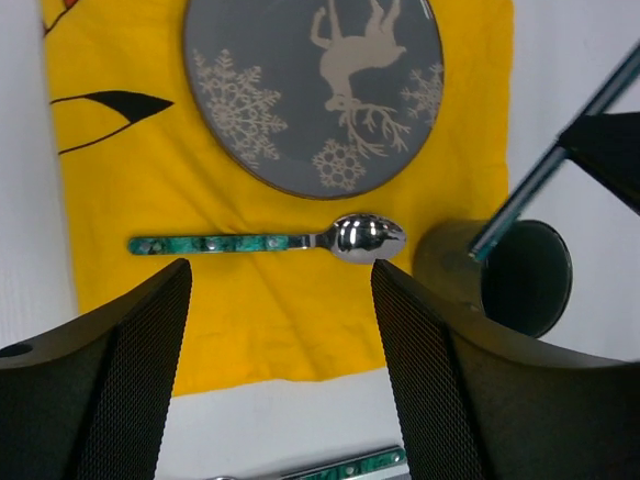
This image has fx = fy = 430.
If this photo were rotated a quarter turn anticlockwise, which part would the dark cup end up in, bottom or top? top
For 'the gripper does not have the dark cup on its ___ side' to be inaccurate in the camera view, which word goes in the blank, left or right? right
